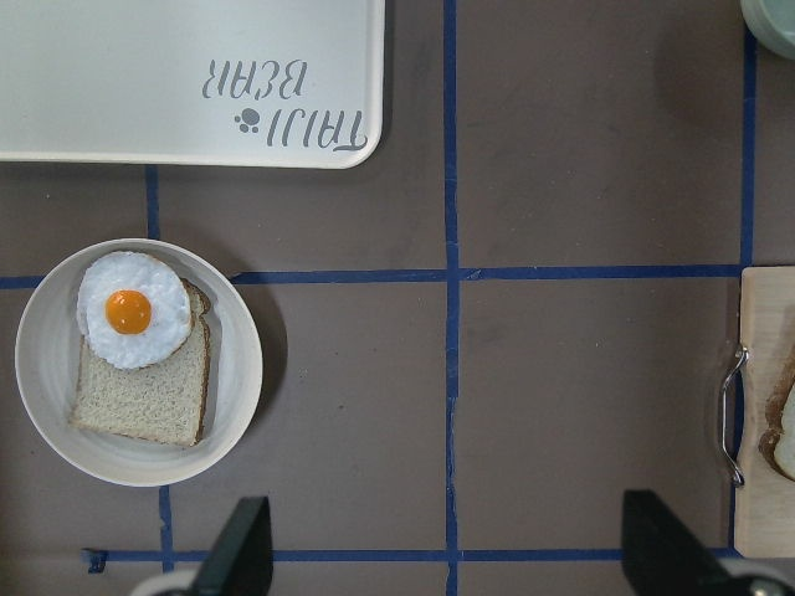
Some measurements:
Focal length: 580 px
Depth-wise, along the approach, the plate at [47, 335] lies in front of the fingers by 30.5 cm.
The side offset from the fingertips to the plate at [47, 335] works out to 29.7 cm to the left.
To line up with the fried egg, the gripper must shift left.
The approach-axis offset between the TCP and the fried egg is 28.9 cm.
